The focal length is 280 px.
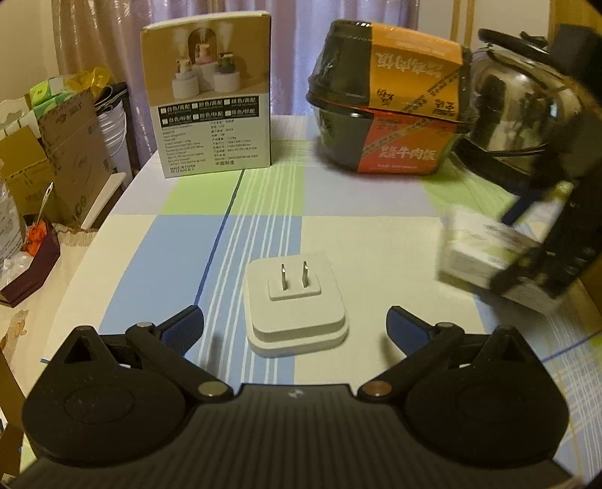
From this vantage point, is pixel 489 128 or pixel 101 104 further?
pixel 101 104

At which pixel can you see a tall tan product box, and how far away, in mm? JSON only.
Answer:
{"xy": [211, 102], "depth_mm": 257}

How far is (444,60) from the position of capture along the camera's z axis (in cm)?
21.0

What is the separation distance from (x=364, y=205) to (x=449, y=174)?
6.36 inches

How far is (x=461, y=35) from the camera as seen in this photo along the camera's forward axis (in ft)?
1.97

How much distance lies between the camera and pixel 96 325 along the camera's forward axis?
0.17 metres

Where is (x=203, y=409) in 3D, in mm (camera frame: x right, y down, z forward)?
(-20, 37, 51)

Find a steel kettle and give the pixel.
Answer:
(526, 113)

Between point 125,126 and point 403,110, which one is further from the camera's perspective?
point 125,126

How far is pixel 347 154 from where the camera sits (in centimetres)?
30.3

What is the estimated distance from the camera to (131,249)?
0.738 feet

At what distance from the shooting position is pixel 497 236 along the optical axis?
191 millimetres

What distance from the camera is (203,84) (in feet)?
0.79

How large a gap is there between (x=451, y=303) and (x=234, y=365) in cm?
16.5

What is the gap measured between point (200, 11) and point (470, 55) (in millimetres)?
1141

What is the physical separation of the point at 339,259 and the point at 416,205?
12.0cm

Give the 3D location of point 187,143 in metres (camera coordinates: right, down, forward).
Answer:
(-0.121, -0.108, 0.283)

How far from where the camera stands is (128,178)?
1.18 meters

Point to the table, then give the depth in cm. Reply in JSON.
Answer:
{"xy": [158, 263], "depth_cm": 21.5}

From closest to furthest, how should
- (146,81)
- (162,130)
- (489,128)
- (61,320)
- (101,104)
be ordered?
(61,320) < (146,81) < (162,130) < (489,128) < (101,104)

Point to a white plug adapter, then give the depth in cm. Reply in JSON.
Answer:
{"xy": [295, 303], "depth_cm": 16.1}

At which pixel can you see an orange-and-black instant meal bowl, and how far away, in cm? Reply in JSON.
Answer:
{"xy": [387, 102], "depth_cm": 23.8}
